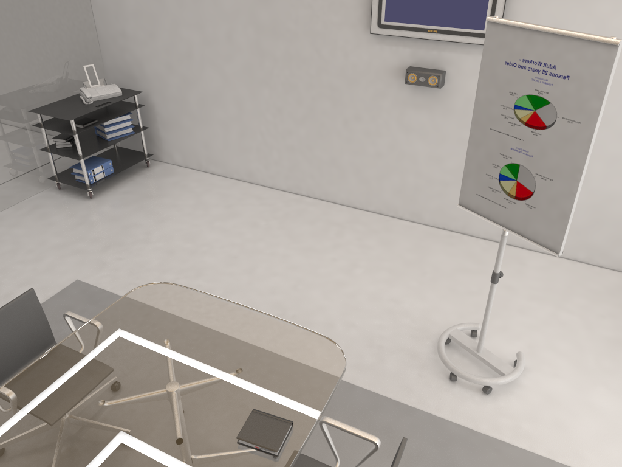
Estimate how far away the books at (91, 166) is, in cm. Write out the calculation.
Edge pixels: (70, 167), (112, 163)
Real span ≈ 42.8 cm
Span in the image = √((112 − 70)² + (167 − 163)²) = 42 px
Focal length ≈ 540 px
Depth = focal length × real span / span in the image = 540 × 42.8 / 42 = 550.3 cm
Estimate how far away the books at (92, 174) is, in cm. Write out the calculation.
Edge pixels: (71, 174), (114, 170)
Real span ≈ 44.1 cm
Span in the image = √((114 − 71)² + (174 − 170)²) = 43 px
Depth = focal length × real span / span in the image = 540 × 44.1 / 43 = 553.8 cm
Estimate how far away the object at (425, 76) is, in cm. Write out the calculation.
Edge pixels: (405, 75), (444, 79)
Real span ≈ 31.7 cm
Span in the image = √((444 − 405)² + (79 − 75)²) = 39 px
Depth = focal length × real span / span in the image = 540 × 31.7 / 39 = 438.9 cm
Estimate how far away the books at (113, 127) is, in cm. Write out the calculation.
Edge pixels: (96, 130), (131, 123)
Real span ≈ 38.3 cm
Span in the image = √((131 − 96)² + (130 − 123)²) = 36 px
Depth = focal length × real span / span in the image = 540 × 38.3 / 36 = 574.5 cm
